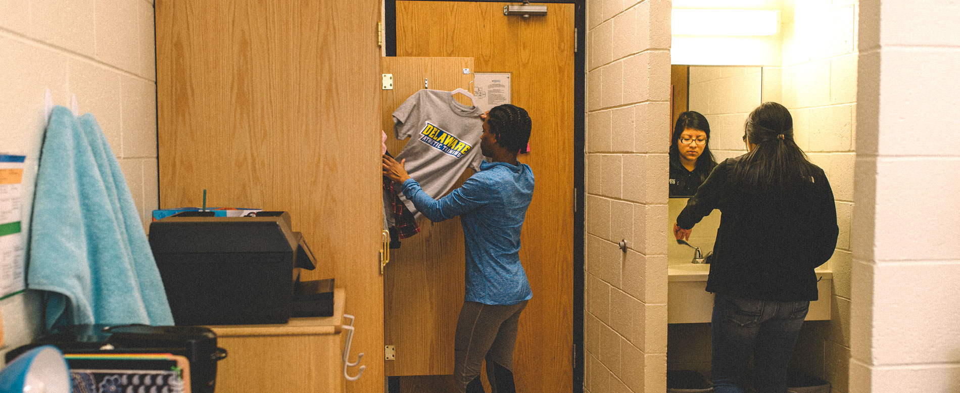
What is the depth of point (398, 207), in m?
2.562
